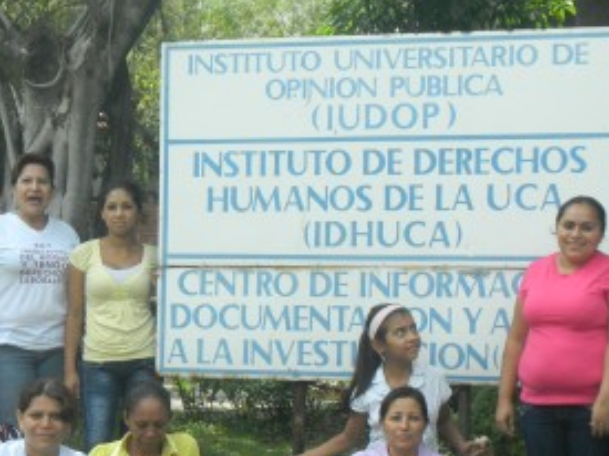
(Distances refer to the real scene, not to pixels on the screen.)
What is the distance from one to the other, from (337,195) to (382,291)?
0.50 m

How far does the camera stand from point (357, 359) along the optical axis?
7.36m

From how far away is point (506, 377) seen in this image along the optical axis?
709 centimetres

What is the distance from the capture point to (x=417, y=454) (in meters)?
6.58

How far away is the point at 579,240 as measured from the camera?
6805 millimetres

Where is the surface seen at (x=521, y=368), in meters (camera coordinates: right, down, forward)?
(0.91, 0.59, 6.96)

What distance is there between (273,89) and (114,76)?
13.2 feet

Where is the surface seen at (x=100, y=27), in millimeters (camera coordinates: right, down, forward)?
(-1406, -1382, 11340)

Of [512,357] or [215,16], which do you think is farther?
[215,16]

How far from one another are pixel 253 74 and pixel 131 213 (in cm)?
98

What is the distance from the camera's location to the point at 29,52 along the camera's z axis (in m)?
11.4

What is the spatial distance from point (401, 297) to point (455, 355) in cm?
37

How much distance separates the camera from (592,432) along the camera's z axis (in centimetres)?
670

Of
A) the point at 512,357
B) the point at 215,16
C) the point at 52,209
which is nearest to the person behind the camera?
the point at 512,357

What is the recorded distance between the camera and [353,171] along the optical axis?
782 cm

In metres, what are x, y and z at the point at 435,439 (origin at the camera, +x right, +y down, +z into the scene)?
(0.57, 0.93, 7.21)

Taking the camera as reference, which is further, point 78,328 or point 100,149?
point 100,149

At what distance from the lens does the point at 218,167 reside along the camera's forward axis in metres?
7.99

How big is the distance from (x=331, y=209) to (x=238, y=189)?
473 millimetres

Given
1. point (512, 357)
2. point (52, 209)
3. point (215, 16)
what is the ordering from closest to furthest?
point (512, 357), point (52, 209), point (215, 16)

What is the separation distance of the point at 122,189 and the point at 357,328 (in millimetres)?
1288

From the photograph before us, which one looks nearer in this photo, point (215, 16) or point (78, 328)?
point (78, 328)

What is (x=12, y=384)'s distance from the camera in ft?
24.1
